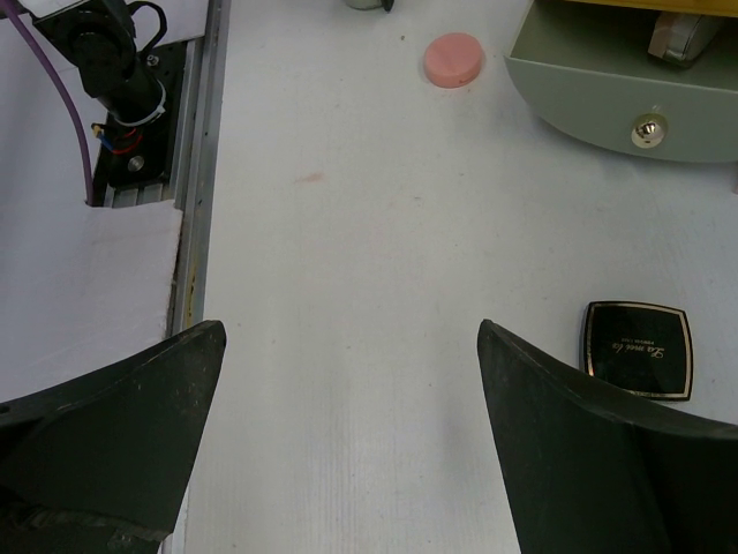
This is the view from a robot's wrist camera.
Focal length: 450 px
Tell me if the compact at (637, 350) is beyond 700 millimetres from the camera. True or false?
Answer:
false
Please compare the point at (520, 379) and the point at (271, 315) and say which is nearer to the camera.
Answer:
the point at (520, 379)
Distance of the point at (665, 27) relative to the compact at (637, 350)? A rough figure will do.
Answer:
about 243 millimetres
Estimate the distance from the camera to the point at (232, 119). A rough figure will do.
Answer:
about 489 millimetres
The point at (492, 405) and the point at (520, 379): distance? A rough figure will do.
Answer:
about 27 millimetres
